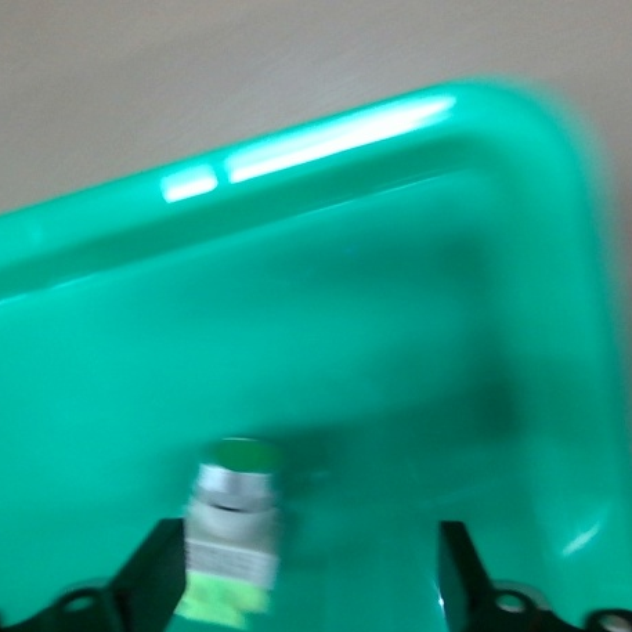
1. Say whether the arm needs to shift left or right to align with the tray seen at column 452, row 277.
Right
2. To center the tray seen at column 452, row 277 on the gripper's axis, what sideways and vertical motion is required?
5 centimetres right, then 8 centimetres up
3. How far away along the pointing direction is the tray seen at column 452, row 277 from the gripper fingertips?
3 centimetres
